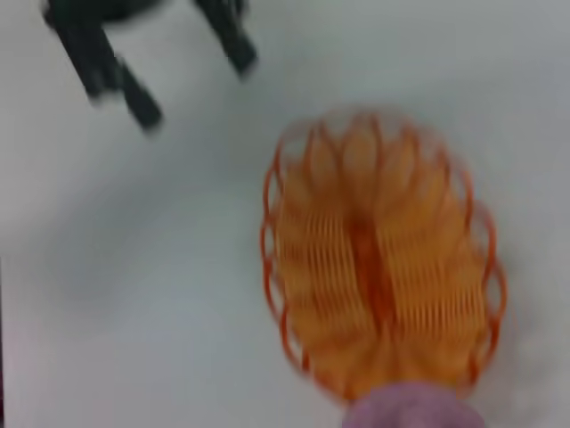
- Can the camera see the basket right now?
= yes
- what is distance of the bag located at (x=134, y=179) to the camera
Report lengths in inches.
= no bag in this image
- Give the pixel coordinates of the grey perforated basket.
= not in the image
